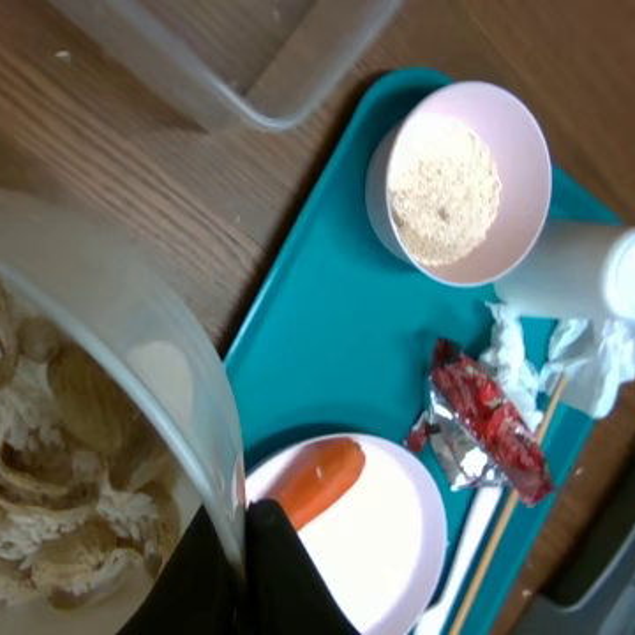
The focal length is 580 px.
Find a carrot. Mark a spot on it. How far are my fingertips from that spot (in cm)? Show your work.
Where the fingertips would meet: at (235, 522), depth ≈ 9.5 cm
Carrot: at (323, 470), depth ≈ 35.8 cm
Ahead = object depth - fingertip depth = 35.8 - 9.5 = 26.3 cm
Right of the fingertips ≈ 5.2 cm
Down from the fingertips ≈ 6.0 cm
Distance = √(ahead² + right² + down²) = √(26.3² + 5.2² + 6.0²) = 27.5 cm
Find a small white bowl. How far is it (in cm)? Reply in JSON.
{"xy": [473, 103], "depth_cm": 34.4}
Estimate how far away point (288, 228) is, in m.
0.360
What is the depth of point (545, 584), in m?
0.487
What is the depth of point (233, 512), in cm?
7.9
